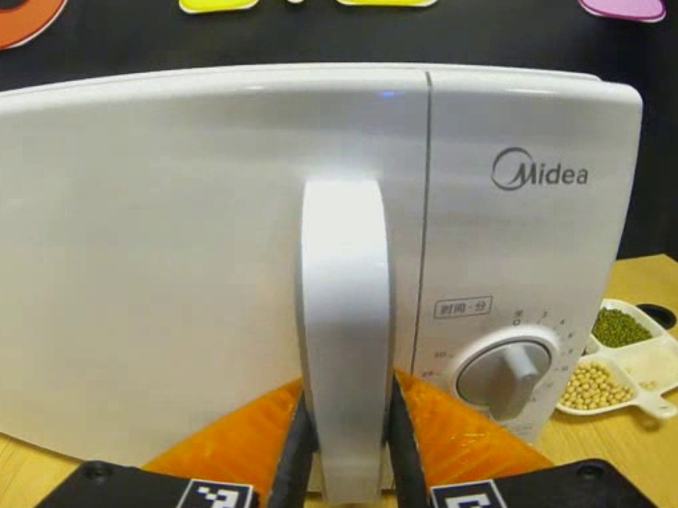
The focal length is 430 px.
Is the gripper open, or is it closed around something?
Closed around a handle.
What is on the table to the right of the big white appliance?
A white divided dish holding small green and tan beans is on the table to its right.
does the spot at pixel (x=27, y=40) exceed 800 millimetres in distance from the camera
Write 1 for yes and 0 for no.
0
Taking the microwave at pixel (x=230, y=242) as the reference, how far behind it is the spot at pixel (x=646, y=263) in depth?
Looks like 347 millimetres.
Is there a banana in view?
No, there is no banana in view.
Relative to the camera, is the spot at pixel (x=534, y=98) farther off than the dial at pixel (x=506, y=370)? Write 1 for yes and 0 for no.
0
